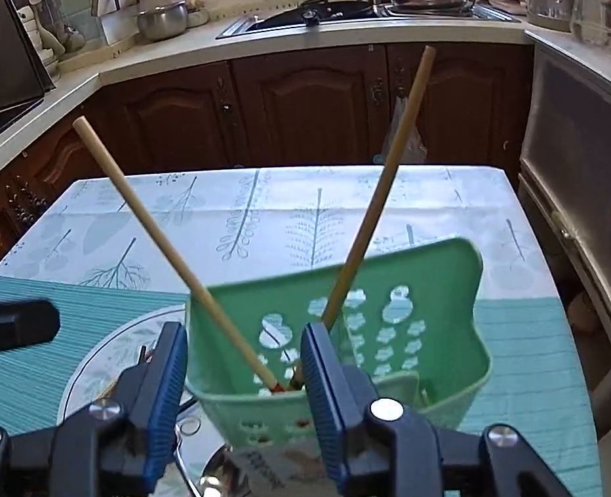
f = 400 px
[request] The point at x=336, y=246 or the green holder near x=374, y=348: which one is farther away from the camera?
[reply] The point at x=336, y=246.
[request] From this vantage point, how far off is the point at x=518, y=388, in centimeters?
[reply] 25.6 centimeters.
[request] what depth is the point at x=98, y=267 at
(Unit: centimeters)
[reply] 41.7 centimeters.
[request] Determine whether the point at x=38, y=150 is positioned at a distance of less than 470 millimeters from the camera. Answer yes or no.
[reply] No.
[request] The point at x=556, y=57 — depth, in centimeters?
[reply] 63.0 centimeters.
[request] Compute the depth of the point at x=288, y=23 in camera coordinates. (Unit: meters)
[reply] 0.918 meters.
